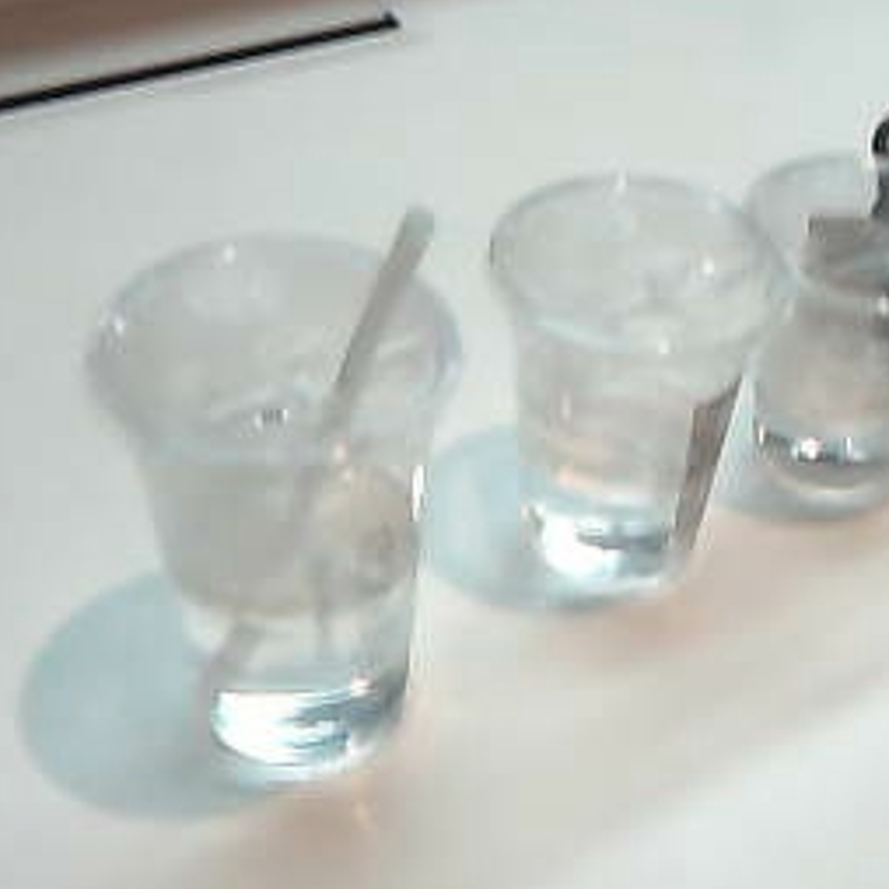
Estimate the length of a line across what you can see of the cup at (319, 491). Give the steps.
Actual size ≈ 16.1 cm
Edges: (233, 238), (396, 718)
Apparent size = √((396 − 233)² + (718 − 238)²) = 507 px
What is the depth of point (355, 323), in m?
0.432
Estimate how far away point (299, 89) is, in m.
0.798
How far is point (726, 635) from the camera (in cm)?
56.4
